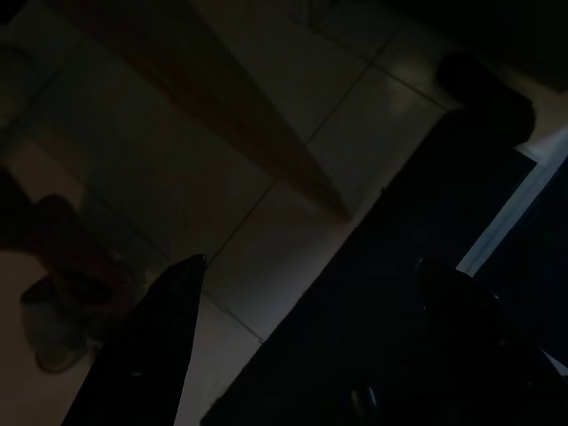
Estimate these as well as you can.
Q: What depth does the camera see the spot at (345, 300) at?
(A) 37 centimetres
(B) 63 centimetres
A: (B)
Q: Given the spot at (343, 296) and the spot at (327, 28), return the one farther from the camera.
(A) the spot at (343, 296)
(B) the spot at (327, 28)
A: (B)
Q: Any idea how far the spot at (333, 89) is from the spot at (345, 300)?
(A) 167 centimetres
(B) 82 centimetres
(C) 41 centimetres
A: (C)
Q: From where this photo was taken, how far away is the spot at (531, 140)?
(A) 267 centimetres
(B) 133 centimetres
(C) 535 centimetres
(D) 66 centimetres
A: (D)
